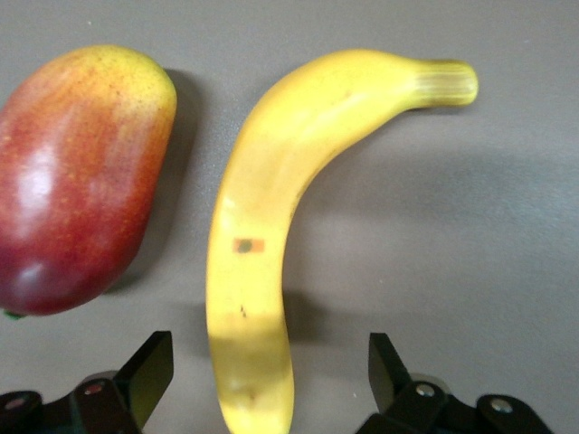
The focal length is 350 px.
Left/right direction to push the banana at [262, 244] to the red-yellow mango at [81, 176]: left.
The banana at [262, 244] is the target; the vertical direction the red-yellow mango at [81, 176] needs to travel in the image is down.
